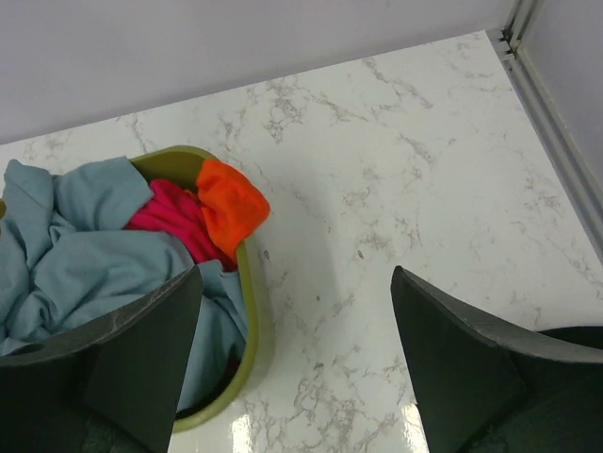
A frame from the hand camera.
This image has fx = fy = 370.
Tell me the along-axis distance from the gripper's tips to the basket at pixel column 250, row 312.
69 millimetres
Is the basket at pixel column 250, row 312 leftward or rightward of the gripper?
Left
